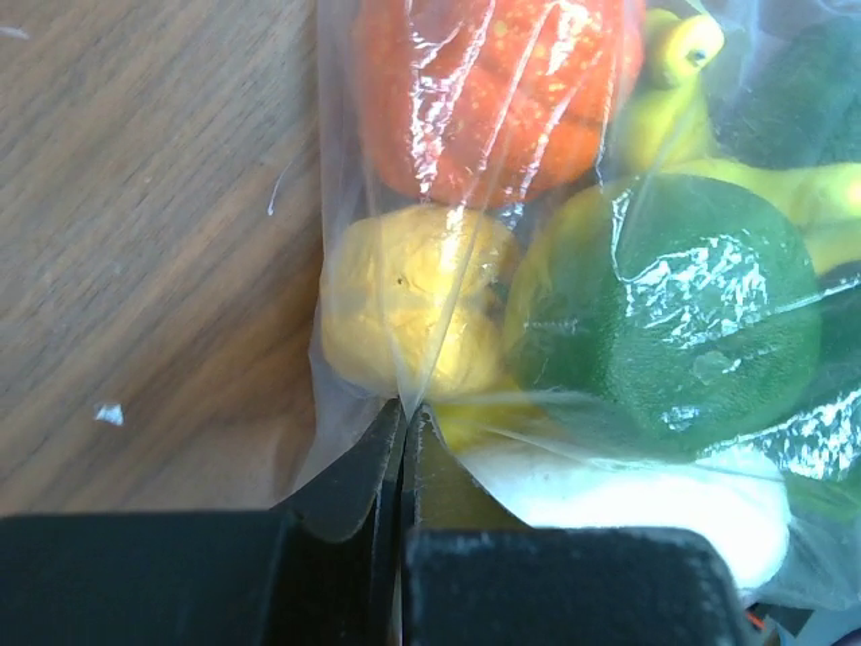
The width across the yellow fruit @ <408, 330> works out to 5.0 cm.
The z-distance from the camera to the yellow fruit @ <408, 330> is 14.4 cm.
